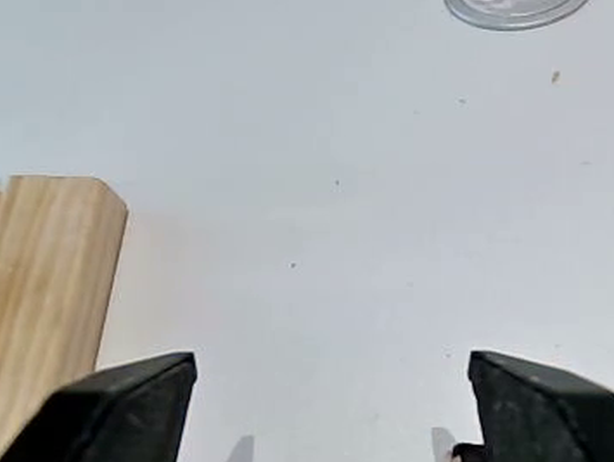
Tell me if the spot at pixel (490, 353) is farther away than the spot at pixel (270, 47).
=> No.
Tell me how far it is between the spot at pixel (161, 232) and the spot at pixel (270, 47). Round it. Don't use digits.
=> Ten centimetres.
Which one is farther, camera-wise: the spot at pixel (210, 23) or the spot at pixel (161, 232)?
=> The spot at pixel (210, 23).
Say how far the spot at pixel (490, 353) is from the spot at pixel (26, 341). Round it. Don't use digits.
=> Thirteen centimetres.
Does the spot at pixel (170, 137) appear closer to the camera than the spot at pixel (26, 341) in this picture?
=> No.
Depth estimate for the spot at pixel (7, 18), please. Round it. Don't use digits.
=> Thirty-one centimetres.
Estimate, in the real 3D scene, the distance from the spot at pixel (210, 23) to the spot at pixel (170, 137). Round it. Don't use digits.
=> Seven centimetres.
